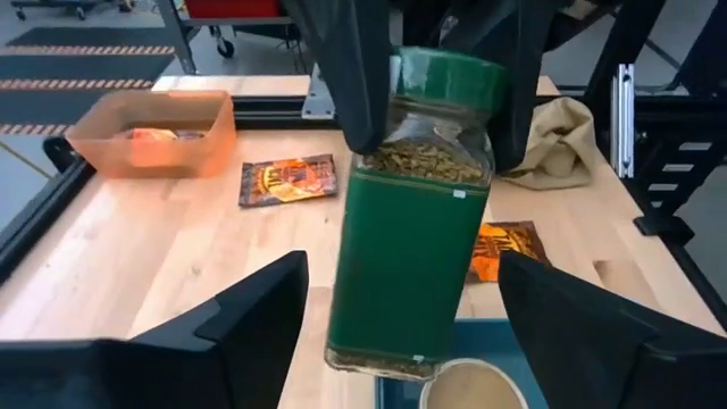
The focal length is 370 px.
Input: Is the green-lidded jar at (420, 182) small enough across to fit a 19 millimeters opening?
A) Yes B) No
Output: B
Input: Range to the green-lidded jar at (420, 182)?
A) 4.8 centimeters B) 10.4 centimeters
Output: B
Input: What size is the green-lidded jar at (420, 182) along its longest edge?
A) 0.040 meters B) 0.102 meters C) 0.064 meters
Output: B
